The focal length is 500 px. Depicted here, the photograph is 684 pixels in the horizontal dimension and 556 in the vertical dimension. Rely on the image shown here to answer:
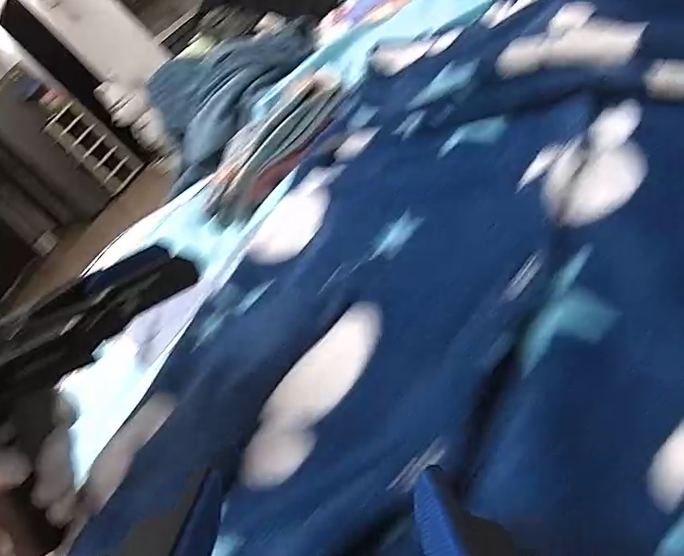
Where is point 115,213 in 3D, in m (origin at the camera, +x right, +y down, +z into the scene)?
(-1.912, -0.595, 3.937)

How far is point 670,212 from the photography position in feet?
0.555

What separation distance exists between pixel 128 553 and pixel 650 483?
0.413 ft

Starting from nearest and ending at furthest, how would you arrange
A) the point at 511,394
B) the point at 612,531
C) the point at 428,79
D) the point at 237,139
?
the point at 612,531 < the point at 511,394 < the point at 428,79 < the point at 237,139

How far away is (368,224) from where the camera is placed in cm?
28.6

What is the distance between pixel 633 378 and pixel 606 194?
9.3 cm

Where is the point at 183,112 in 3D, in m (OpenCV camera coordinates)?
(-0.421, -0.461, 1.266)

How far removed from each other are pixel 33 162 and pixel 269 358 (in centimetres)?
466.8

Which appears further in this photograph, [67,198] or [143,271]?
[67,198]

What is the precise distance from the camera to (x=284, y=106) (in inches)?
22.48

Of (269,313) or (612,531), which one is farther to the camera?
(269,313)

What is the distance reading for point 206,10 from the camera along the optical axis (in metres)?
1.371

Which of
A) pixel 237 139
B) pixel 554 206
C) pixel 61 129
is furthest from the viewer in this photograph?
pixel 61 129

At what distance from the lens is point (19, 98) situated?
3.641 metres

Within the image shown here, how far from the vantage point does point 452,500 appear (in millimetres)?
96

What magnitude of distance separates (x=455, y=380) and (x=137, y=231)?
1.012 meters

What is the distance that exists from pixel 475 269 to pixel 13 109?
482.8 cm

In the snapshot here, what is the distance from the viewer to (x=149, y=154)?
4.129 metres

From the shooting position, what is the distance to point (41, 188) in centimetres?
411.5

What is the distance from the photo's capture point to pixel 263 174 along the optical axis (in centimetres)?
57.7

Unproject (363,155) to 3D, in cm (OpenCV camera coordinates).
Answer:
(1.5, -8.8, 35.0)

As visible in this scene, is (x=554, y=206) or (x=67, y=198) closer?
(x=554, y=206)

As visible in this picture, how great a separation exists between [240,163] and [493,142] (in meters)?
0.364
